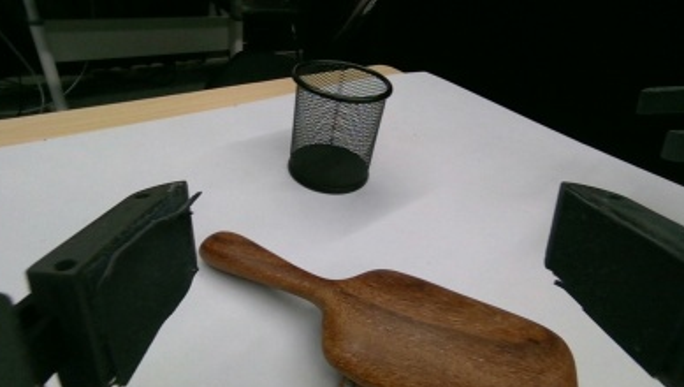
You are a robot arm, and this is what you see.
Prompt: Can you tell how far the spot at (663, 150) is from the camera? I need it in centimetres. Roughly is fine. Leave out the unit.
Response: 29

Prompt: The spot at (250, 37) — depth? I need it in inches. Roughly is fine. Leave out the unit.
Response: 85

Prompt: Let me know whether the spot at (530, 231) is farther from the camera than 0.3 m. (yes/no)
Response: Yes.

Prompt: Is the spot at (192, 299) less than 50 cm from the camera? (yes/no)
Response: Yes.

